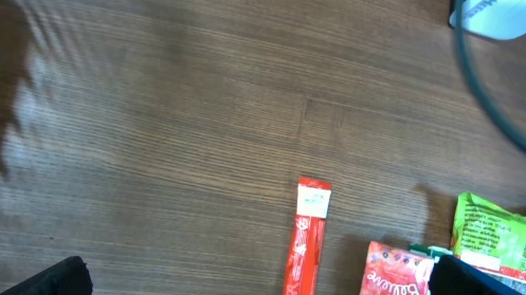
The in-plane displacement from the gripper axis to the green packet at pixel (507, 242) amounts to 23.0 cm right and 14.3 cm down.
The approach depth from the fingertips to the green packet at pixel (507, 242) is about 17.8 cm.
